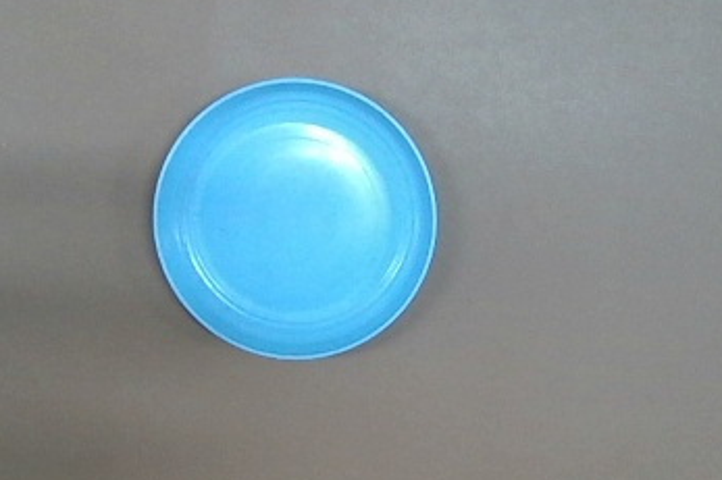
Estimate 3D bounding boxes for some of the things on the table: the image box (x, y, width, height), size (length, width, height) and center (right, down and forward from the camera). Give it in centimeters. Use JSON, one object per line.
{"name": "blue plate", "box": [154, 79, 283, 280], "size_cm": [19.3, 19.1, 1.9], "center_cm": [-4.6, -1.4, 57.4]}

